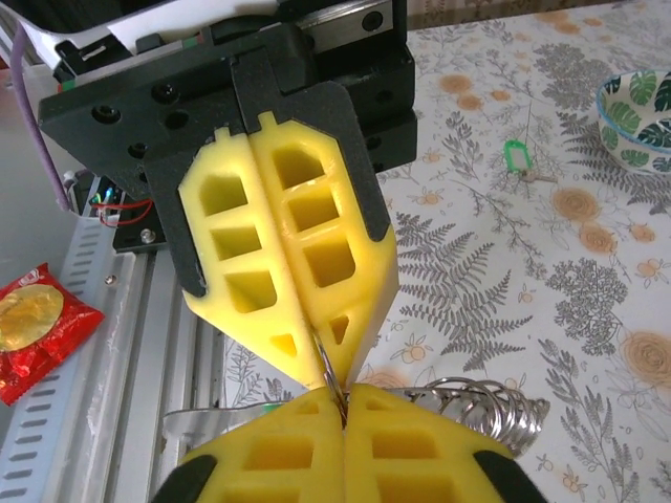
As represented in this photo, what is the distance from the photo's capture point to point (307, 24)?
110 mm

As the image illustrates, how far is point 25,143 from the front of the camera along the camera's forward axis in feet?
1.62

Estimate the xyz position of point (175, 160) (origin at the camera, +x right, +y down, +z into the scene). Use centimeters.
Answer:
(-3.9, -2.2, 9.8)

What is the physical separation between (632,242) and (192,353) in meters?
0.38

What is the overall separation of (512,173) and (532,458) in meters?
0.26

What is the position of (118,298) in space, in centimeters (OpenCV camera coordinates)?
(-18.9, 4.0, 35.0)

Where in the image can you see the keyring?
(481,402)

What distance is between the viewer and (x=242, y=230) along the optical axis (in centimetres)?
9.6

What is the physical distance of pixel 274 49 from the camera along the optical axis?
0.10 meters

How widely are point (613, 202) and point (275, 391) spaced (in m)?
0.34

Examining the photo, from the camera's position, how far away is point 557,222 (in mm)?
362

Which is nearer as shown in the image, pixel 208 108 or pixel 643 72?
pixel 208 108

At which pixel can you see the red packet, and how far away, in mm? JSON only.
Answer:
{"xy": [37, 326], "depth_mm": 314}

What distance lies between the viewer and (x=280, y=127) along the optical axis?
97 mm

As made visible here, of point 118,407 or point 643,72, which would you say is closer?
point 118,407

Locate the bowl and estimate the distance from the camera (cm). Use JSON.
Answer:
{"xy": [629, 147], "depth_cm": 35.0}

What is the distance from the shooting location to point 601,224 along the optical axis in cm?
35.6

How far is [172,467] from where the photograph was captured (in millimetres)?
272

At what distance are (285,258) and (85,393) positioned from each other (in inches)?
11.61

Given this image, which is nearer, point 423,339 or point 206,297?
point 206,297
